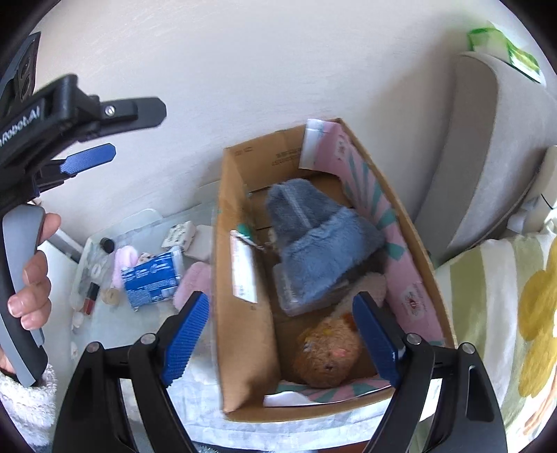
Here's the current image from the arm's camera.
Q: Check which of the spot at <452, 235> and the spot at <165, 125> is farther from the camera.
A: The spot at <452, 235>.
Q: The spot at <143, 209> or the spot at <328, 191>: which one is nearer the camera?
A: The spot at <328, 191>.
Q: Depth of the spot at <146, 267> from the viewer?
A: Approximately 10.7in.
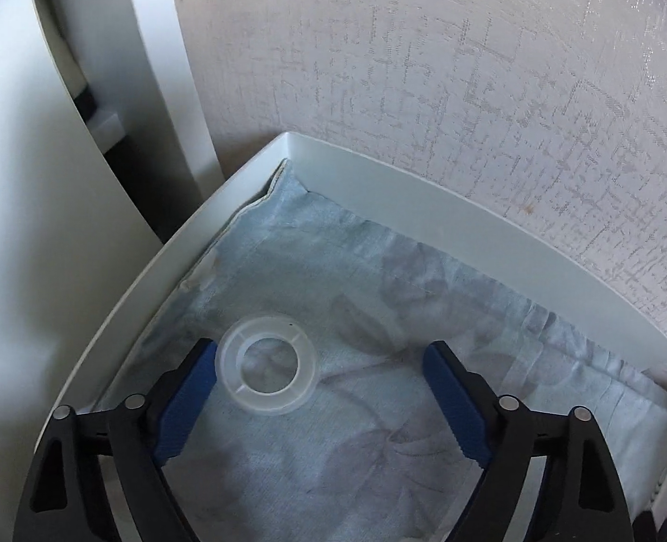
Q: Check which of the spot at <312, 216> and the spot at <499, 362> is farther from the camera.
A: The spot at <312, 216>.
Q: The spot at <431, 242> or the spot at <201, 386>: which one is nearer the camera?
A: The spot at <201, 386>.
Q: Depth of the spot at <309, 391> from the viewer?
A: Approximately 4.1in.
